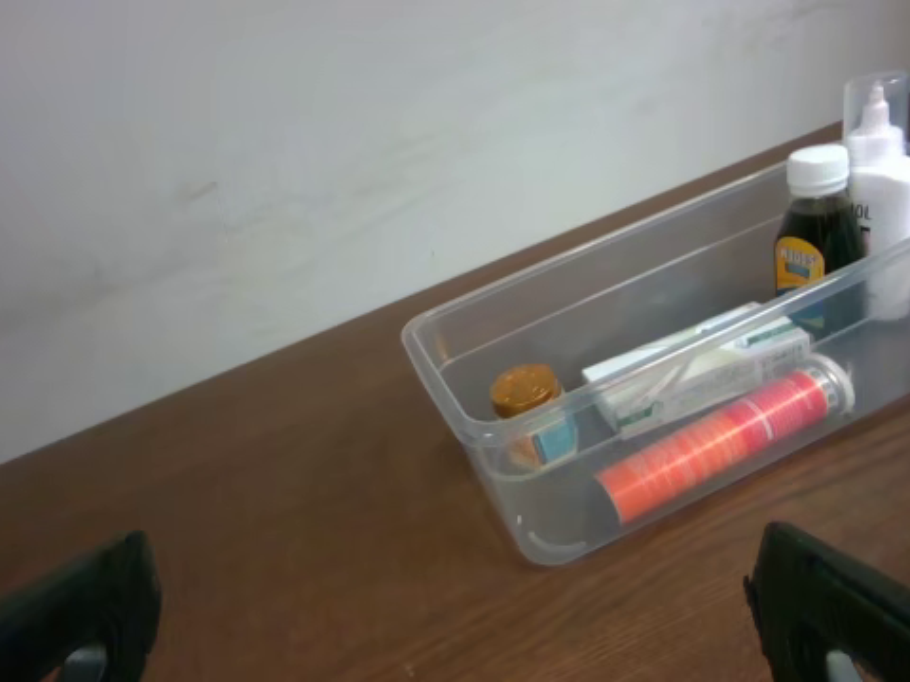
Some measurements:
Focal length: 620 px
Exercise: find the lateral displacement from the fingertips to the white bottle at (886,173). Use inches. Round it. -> right: 9 inches
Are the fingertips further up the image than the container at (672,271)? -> no
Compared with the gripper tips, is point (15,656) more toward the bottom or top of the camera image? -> bottom
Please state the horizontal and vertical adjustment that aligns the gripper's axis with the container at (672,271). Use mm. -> right: 137 millimeters, down: 60 millimeters
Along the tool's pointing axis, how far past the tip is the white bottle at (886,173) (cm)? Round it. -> 28 centimeters
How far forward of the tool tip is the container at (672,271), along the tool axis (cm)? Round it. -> 30 centimeters
